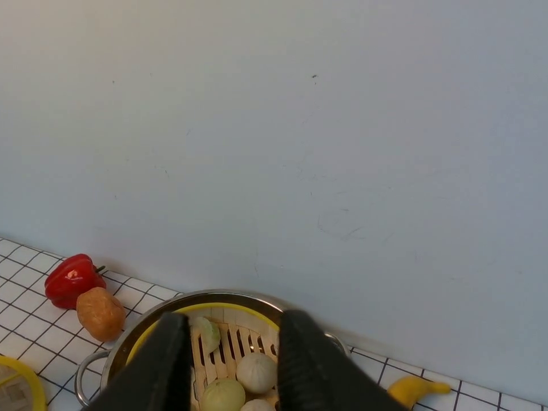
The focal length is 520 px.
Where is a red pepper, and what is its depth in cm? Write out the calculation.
Position in the image: (76, 277)
Edge pixels: (48, 298), (95, 267)
Apparent size = sqrt((95 - 48)**2 + (298 - 267)**2) = 56 px
True size ~ 8.6 cm
Depth = focal length * true size / apparent size = 520 * 8.6 / 56 = 79.9 cm
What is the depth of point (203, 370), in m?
0.63
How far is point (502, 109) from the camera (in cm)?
47.9
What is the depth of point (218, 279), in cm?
80.2
